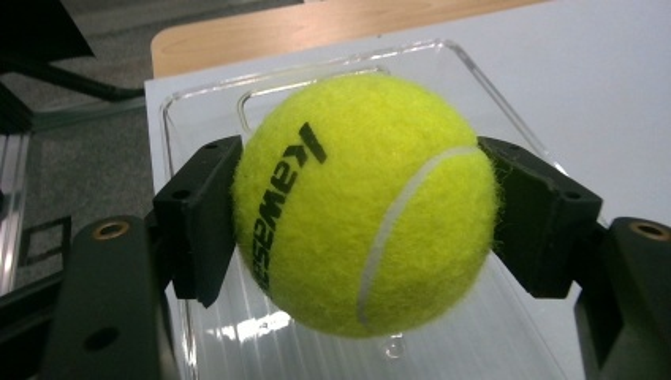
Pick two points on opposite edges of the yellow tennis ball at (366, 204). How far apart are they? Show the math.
Real span ≈ 6.7 cm
Opposite edges: (235, 221), (496, 188)
Span in pixels = √((496 − 235)² + (221 − 188)²) = 263 px
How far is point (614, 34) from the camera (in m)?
0.316
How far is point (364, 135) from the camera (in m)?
0.073
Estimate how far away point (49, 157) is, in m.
1.035
